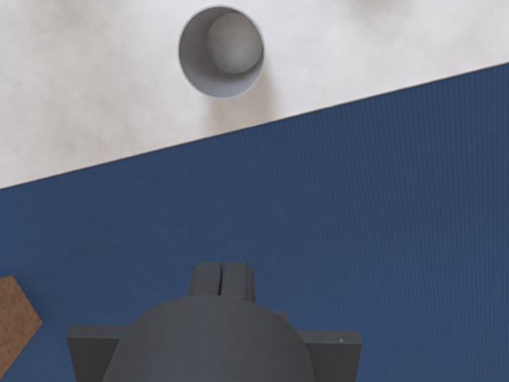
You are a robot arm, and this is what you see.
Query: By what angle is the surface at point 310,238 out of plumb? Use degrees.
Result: 90°.
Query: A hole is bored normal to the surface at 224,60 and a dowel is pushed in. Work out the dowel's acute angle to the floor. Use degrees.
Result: 90°.
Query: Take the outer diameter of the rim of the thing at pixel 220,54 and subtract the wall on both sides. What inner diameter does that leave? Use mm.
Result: 76 mm.
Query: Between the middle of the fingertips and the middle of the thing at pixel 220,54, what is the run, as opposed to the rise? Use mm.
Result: 79 mm.
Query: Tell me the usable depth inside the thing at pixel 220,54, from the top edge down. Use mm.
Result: 115 mm.
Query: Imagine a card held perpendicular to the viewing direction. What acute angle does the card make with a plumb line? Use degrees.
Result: 65°.
